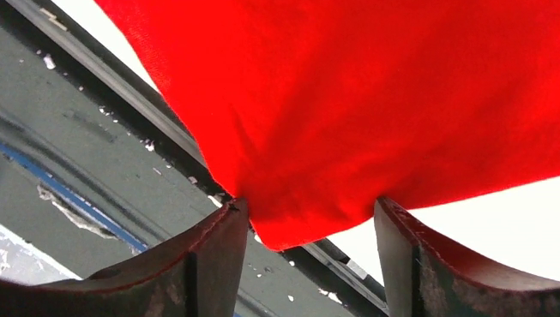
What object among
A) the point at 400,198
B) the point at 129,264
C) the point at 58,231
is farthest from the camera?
the point at 58,231

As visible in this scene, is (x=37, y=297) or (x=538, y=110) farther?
(x=538, y=110)

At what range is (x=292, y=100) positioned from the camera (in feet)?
0.416

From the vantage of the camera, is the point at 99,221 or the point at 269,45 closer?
the point at 269,45

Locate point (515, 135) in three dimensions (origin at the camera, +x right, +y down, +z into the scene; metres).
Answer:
(0.076, -0.007, 0.113)

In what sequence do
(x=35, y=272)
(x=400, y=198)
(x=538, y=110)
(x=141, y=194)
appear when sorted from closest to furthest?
1. (x=538, y=110)
2. (x=400, y=198)
3. (x=141, y=194)
4. (x=35, y=272)

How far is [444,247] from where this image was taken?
89 mm

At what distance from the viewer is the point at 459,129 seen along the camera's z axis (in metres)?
0.118

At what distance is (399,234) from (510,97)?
55mm

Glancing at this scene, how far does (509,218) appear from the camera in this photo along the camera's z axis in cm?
13.6

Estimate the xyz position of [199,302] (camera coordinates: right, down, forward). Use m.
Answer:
(-0.019, 0.034, 0.090)

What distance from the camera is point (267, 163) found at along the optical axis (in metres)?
0.141

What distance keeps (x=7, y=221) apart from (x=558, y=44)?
26.8 cm

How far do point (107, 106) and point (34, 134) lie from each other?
45 mm

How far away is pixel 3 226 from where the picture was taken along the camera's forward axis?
222 mm

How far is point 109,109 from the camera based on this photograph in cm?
16.1

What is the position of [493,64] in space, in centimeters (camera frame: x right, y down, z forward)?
(6.4, -2.8, 10.5)

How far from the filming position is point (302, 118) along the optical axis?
0.129 metres

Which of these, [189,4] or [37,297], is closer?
[37,297]

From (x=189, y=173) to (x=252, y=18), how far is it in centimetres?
7.9

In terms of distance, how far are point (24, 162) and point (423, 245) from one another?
0.187 metres

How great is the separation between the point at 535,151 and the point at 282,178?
0.288 ft

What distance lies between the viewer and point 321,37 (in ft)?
0.375
